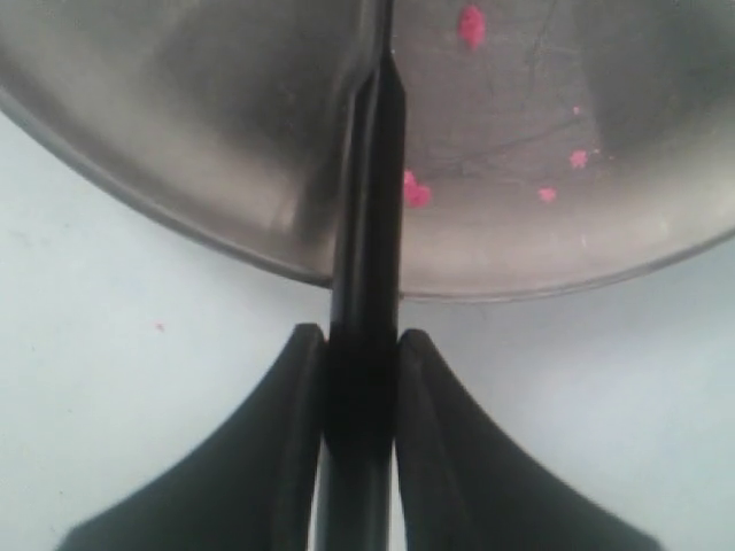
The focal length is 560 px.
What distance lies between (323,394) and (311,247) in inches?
1.76

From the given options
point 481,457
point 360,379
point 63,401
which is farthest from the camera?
point 63,401

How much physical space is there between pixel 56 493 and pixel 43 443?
0.016 metres

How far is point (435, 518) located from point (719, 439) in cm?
14.3

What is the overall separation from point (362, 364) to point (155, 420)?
7.7 centimetres

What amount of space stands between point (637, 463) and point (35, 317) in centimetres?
16.9

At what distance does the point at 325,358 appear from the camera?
10.6cm

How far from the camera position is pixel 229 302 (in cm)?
14.3

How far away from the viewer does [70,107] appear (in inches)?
4.25

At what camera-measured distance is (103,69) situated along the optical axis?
11.0 centimetres

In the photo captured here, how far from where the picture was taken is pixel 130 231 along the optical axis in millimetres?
133

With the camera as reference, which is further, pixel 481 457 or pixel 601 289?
pixel 601 289

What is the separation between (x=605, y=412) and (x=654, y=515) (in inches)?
1.73

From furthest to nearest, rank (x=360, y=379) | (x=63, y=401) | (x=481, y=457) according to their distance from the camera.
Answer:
(x=63, y=401) > (x=360, y=379) > (x=481, y=457)

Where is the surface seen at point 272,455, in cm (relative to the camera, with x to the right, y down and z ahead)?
(-1.2, 2.7, 7.3)

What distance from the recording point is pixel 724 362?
6.20 inches

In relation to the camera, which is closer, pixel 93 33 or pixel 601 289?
pixel 93 33

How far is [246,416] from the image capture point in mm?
82

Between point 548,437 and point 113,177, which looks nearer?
point 113,177

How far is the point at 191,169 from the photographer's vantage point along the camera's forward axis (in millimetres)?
118

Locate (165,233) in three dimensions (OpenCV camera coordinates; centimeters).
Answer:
(-4.7, -0.4, 13.5)

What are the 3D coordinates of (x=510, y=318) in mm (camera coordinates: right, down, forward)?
(38, 18, 151)

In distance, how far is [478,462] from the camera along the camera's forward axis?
0.071m
